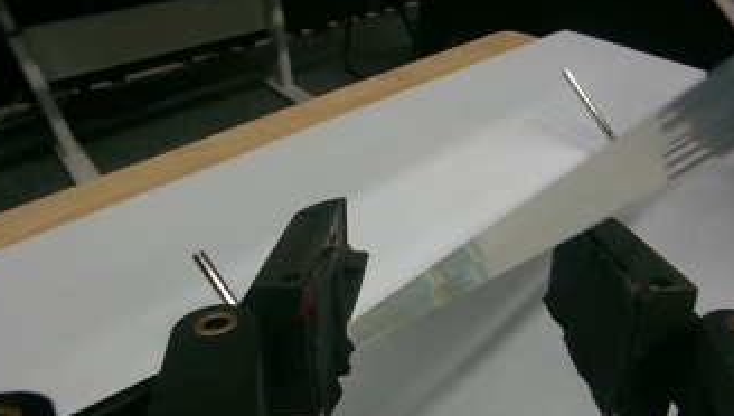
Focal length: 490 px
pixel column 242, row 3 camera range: 170.8 cm.
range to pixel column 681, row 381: 6.9 cm.
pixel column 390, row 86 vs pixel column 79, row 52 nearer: Pixel column 390, row 86.
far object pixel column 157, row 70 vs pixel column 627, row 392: Pixel column 157, row 70.
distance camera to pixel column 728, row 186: 33.4 cm.
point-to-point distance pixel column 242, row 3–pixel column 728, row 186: 167.7 cm.
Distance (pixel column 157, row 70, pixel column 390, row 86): 182.8 cm.
